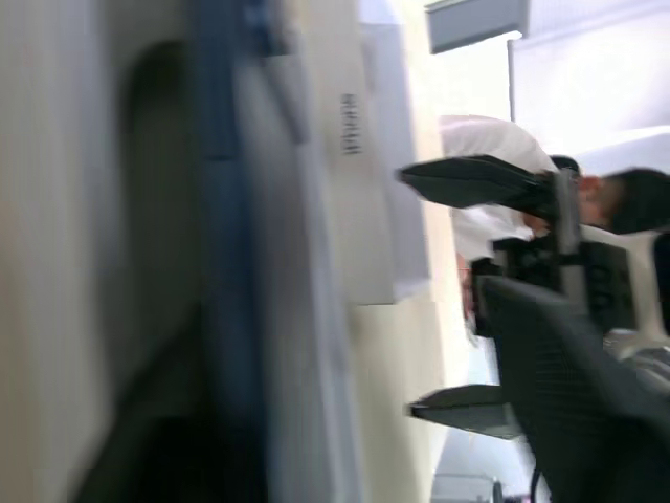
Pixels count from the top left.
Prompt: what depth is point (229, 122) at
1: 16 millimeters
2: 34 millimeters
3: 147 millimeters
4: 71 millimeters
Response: 4

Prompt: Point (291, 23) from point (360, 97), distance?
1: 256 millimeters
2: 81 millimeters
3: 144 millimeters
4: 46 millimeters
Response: 4

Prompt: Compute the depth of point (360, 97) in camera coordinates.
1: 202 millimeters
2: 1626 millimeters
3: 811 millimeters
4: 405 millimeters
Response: 1

